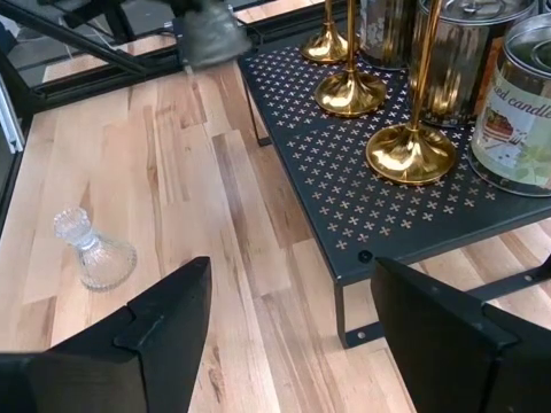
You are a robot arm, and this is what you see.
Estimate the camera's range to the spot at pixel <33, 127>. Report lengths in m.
0.664
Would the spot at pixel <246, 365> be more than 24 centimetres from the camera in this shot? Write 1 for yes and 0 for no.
1
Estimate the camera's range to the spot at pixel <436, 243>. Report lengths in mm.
247
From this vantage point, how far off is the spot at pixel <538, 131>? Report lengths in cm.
22.3
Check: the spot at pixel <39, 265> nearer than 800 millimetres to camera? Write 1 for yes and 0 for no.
1
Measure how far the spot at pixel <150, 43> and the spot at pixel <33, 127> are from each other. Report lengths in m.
0.303
